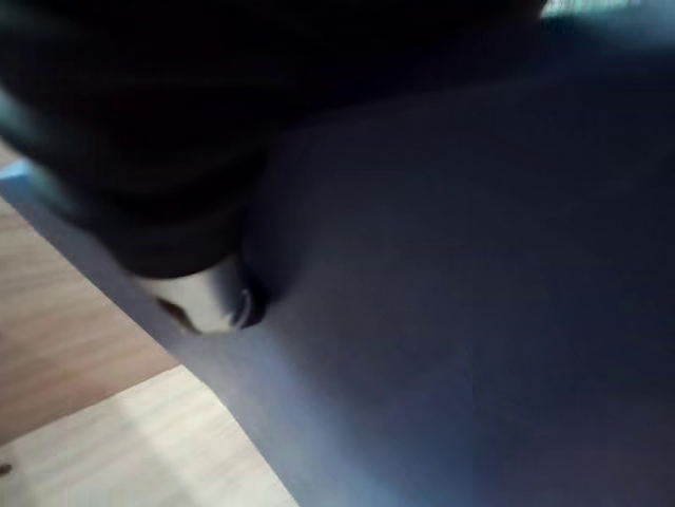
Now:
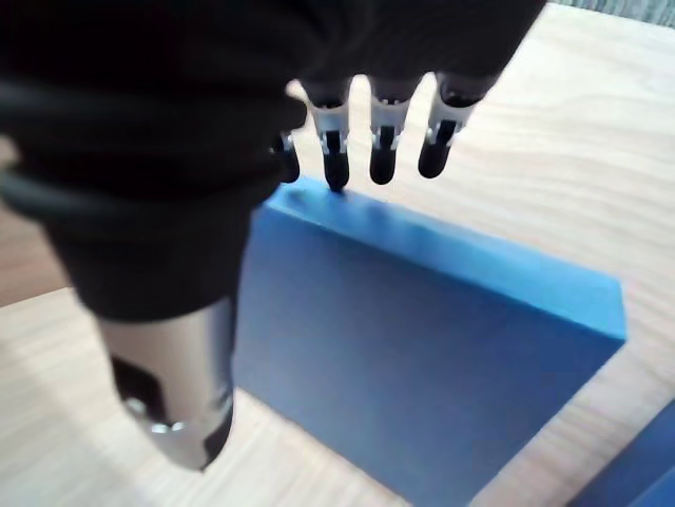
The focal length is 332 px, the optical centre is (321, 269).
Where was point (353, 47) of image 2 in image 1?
moved
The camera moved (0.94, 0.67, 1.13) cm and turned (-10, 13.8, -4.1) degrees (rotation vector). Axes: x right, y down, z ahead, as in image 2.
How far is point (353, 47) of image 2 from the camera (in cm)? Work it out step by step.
Same point in image 1: it moved, so can't triangulate
Depth by eye ≈ 7.1 cm
